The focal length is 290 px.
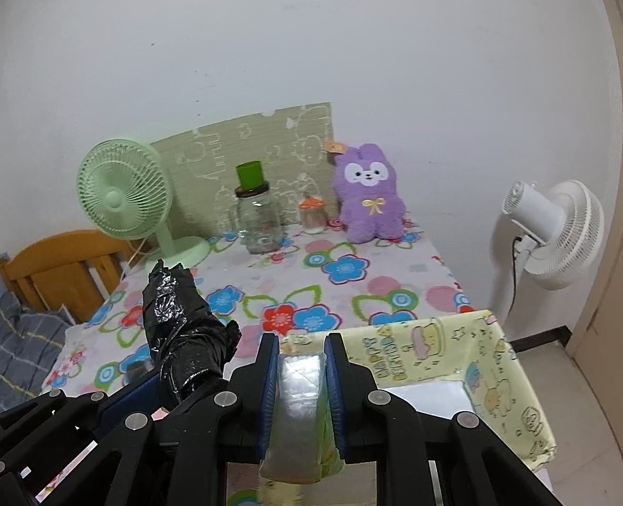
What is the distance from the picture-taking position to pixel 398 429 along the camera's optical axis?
0.062m

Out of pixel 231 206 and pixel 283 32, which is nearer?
pixel 283 32

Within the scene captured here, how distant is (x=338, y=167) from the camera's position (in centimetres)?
60.6

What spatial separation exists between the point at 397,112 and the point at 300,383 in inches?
25.49

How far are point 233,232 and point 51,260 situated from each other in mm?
727

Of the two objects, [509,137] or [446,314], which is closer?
[446,314]

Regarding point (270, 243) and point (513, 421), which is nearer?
point (513, 421)

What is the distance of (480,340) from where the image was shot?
0.230m

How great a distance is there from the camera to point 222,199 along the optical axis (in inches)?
27.39

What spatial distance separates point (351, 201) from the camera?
0.573m

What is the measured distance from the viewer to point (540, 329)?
0.944 meters

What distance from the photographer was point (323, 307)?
42.3 centimetres

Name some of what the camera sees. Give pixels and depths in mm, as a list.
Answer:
- flowered table (350, 295): 438 mm
- yellow fabric bin (506, 371): 180 mm

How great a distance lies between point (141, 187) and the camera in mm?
452

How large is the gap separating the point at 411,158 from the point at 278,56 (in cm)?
38.6

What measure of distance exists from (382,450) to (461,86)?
2.453 ft

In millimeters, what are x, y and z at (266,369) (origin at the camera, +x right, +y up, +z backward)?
(-15, -38, -90)

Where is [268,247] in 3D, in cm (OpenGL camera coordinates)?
(-8.8, 1.1, -59.6)
